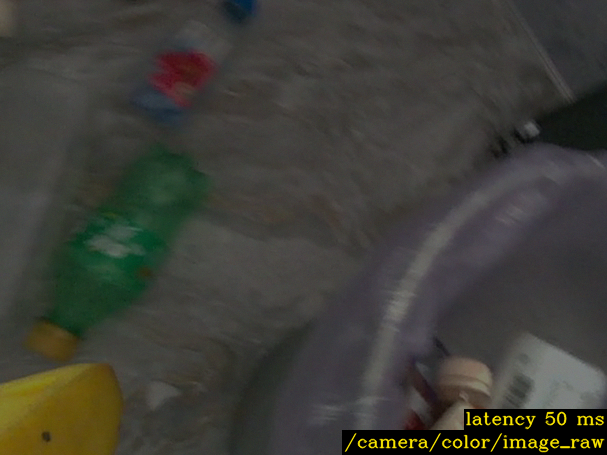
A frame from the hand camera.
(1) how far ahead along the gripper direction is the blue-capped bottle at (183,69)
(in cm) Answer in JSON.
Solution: {"result_cm": 34.9}
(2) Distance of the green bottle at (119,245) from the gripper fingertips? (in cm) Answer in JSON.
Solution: {"result_cm": 30.5}
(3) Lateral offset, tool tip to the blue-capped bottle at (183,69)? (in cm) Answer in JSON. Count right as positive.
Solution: {"right_cm": -15.8}
